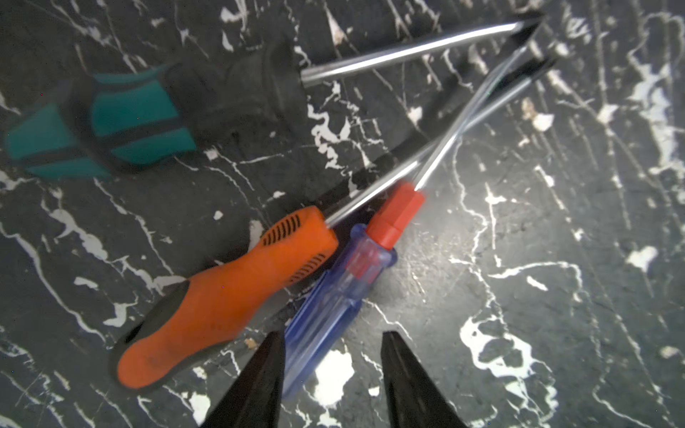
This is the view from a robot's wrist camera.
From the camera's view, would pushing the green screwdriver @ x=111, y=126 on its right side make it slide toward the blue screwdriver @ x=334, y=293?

No.

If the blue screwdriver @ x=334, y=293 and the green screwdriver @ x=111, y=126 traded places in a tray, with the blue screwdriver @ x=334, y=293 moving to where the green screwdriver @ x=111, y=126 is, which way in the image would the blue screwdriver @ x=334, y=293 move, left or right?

Left.

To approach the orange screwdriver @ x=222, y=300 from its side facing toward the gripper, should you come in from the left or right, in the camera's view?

Right.

